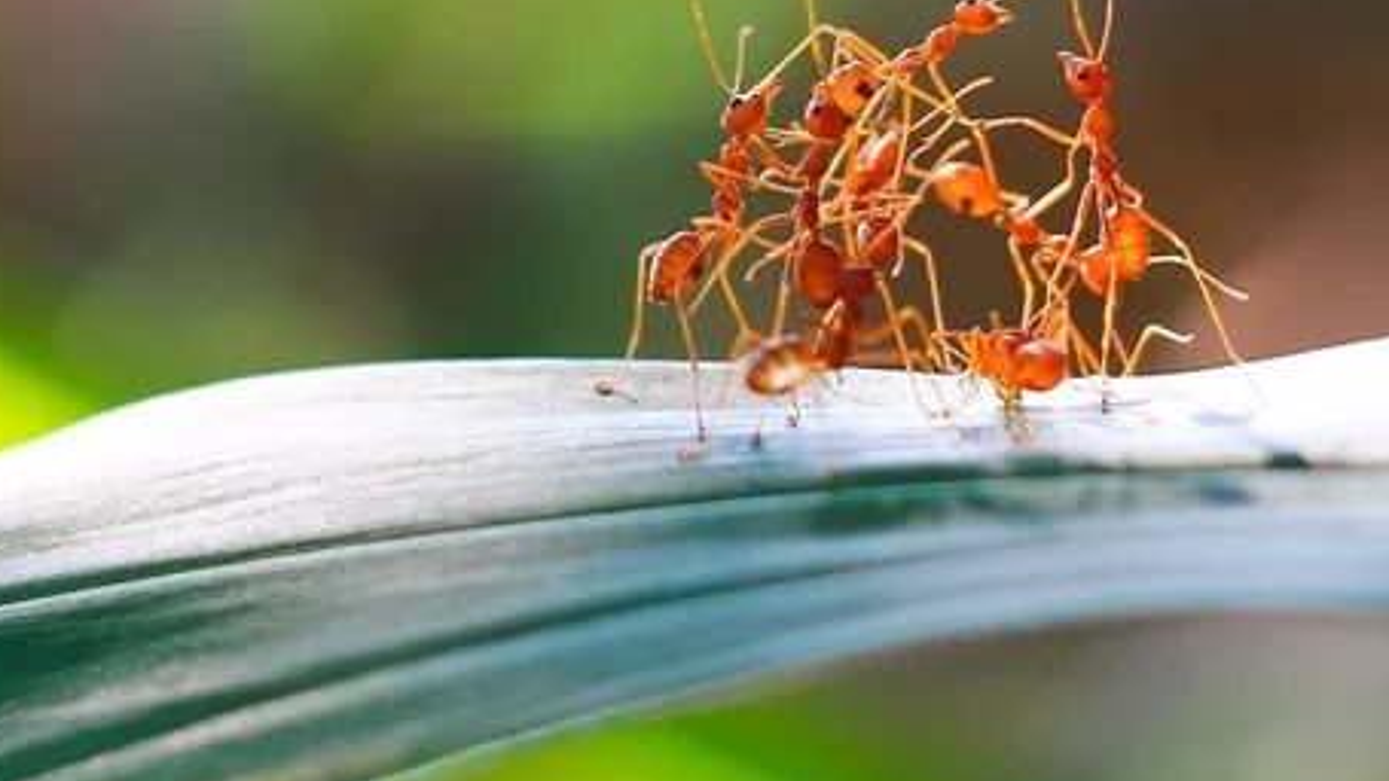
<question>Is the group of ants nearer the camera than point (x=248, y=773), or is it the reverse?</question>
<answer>Point (x=248, y=773) is closer.</answer>
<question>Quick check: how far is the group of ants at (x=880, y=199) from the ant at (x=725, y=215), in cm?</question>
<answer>1.0 cm or so.</answer>
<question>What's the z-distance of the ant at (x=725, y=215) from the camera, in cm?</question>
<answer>Its depth is about 9.2 cm.</answer>
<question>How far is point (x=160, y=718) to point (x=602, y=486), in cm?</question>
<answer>It's about 1.1 cm.</answer>
